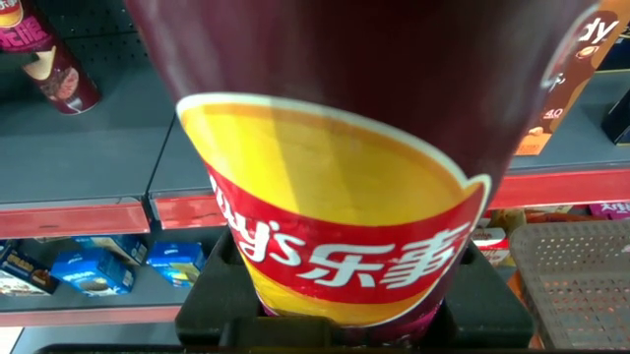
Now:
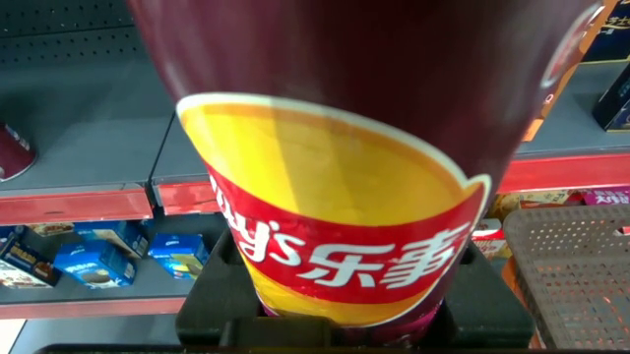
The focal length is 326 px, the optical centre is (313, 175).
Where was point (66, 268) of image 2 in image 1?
[63, 277]
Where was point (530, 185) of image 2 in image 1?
[537, 200]
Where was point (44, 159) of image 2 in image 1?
[39, 171]
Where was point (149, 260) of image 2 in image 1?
[147, 268]
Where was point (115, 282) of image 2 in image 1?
[113, 290]
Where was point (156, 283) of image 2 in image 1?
[154, 291]
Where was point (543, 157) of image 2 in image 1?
[551, 172]
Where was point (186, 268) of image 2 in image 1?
[185, 277]
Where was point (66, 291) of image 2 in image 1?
[64, 299]
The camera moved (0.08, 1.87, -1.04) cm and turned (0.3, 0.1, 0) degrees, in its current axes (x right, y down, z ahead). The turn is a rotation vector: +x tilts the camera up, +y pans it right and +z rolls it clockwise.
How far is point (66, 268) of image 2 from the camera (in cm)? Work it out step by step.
Match in image 1: (63, 277)
Lens distortion: small
With the camera's turn undone = (63, 277) rotated by (-0.3, -0.1, 0) degrees = (62, 279)
Disparity in y = 279 − 268 = 11 px
Pixels from centre = 279 − 175 = 104 px
Depth = (focal length × move down − pixels from centre × move ahead) / disparity = (326 × 1.87 − 104 × (-1.04)) / 11 = (609.62 − (-108.16)) / 11 = 717.78 / 11 = 65.3 cm
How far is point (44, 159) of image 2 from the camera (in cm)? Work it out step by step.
Match in image 1: (39, 171)
Lens distortion: small
With the camera's turn undone = (39, 171) rotated by (-0.3, -0.1, 0) degrees = (38, 173)
Disparity in y = 173 − 159 = 14 px
Pixels from centre = 173 − 175 = -2 px
Depth = (focal length × move down − pixels from centre × move ahead) / disparity = (326 × 1.87 − (-2) × (-1.04)) / 14 = (609.62 − 2.08) / 14 = 607.54 / 14 = 43.4 cm
